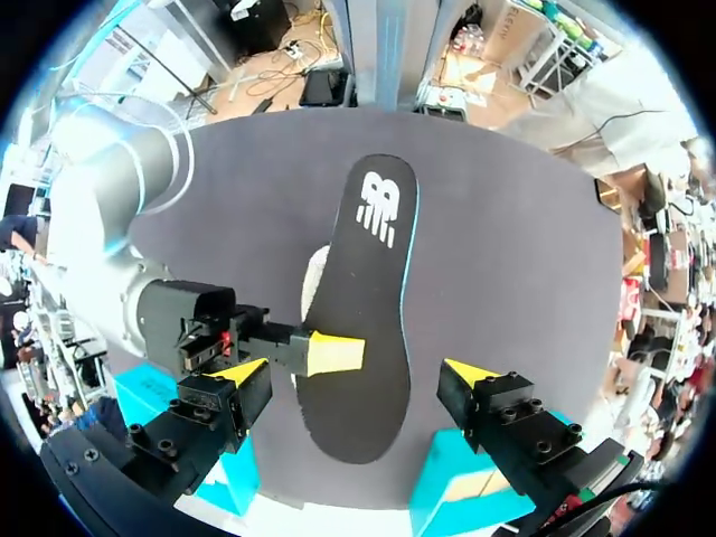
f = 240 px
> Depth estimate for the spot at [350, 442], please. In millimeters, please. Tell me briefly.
The range from the camera to the spot at [350, 442] is 159 mm.
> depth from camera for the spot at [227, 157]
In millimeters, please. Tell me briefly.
The spot at [227, 157] is at a depth of 417 mm.
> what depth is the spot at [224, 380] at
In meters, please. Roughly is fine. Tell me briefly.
Along the camera's viewing axis, the spot at [224, 380] is 0.07 m out.
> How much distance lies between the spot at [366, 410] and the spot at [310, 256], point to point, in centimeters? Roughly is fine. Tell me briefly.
From the spot at [366, 410] to the spot at [310, 256] it is 29 cm.
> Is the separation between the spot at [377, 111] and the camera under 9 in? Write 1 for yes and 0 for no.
0
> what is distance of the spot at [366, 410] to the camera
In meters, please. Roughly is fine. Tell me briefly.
The spot at [366, 410] is at a depth of 0.16 m.
